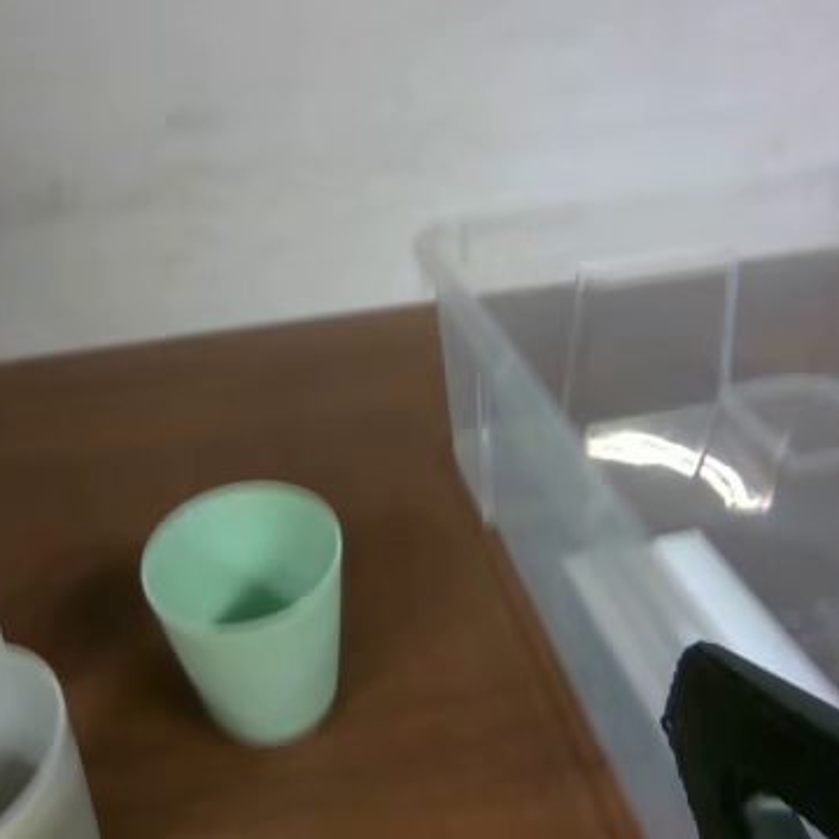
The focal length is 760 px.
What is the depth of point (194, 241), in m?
0.607
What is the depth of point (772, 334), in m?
0.457
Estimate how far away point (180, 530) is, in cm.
31.0
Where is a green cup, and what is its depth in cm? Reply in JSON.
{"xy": [238, 569], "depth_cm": 33.5}
